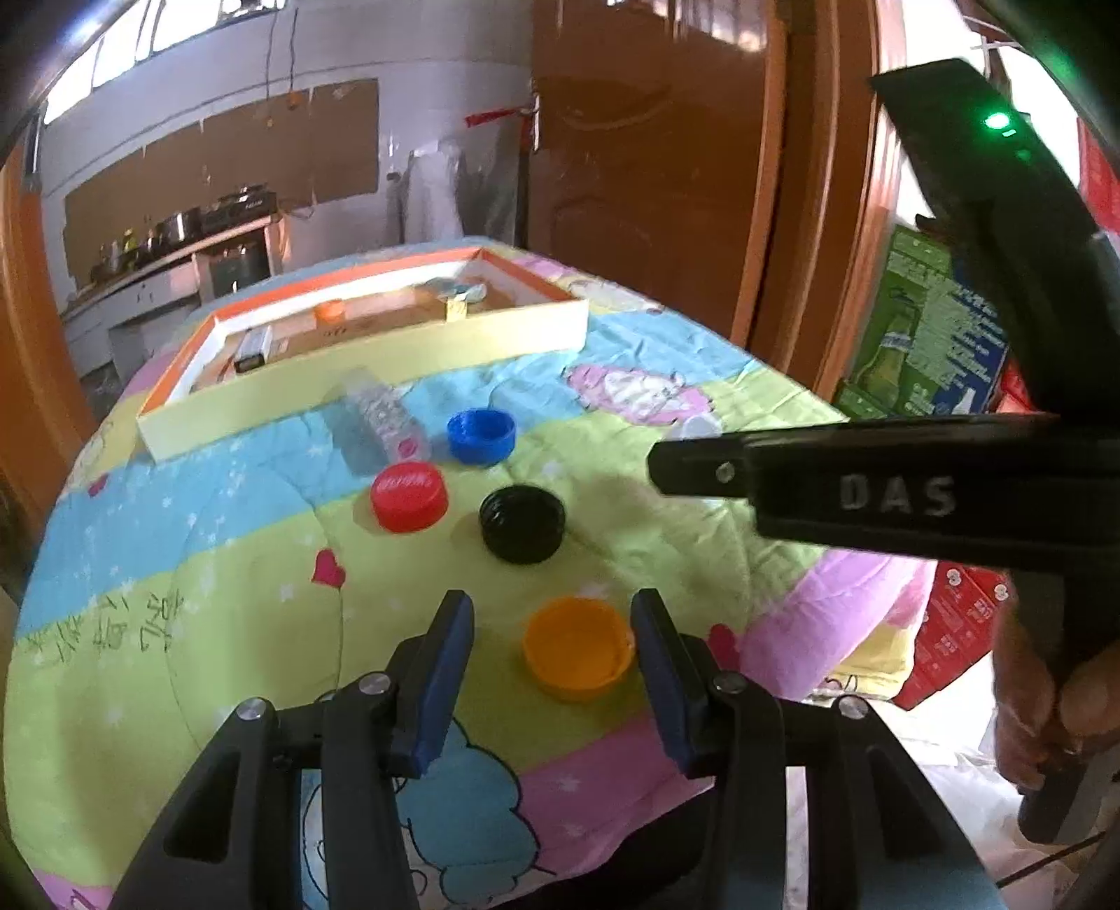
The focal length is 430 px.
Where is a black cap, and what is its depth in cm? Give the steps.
Location: (523, 519)
Edge pixels: (480, 524), (564, 524)
Size in the image = 564 - 480 = 84 px
Physical size: about 2.9 cm
Distance from the camera = focal length * physical size / size in the image = 430 * 2.9 / 84 = 14.8 cm
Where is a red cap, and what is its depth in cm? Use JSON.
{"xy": [406, 494], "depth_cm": 15.2}
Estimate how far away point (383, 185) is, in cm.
161.2
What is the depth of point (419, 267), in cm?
38.7
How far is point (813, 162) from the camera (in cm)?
36.8
